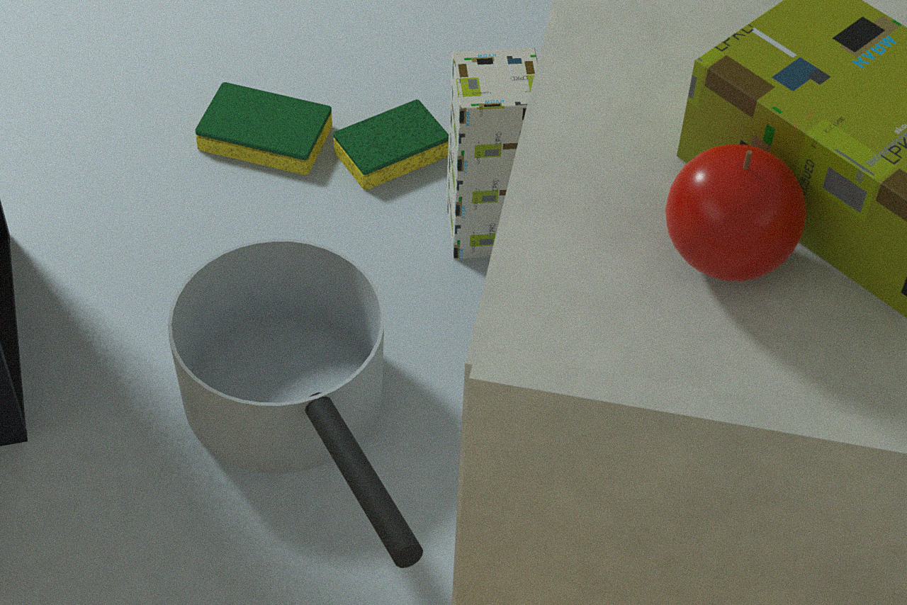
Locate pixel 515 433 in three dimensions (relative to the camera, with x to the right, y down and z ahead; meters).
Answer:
(0.029, 0.061, 0.758)

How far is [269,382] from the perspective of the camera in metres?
1.345

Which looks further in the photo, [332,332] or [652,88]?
[332,332]

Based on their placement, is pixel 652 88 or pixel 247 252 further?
pixel 247 252

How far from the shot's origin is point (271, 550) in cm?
124.7

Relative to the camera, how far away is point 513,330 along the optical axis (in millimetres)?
752

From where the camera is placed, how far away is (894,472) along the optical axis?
0.725 meters

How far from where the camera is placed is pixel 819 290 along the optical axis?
77.3 centimetres

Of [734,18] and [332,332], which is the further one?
[332,332]

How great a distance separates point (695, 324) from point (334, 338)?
25.81 inches

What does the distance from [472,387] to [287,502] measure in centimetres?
56.7

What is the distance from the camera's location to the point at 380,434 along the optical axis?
51.94 inches

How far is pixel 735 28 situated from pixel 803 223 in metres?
0.184

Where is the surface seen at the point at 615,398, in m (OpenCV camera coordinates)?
(0.073, 0.043, 0.728)

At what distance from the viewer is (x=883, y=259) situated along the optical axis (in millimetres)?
753

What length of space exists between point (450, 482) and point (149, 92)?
0.534 metres

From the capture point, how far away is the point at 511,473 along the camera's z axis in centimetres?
78.4

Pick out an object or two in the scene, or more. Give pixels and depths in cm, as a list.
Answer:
- box (484,141): 133.3 cm
- sponge (264,128): 150.6 cm
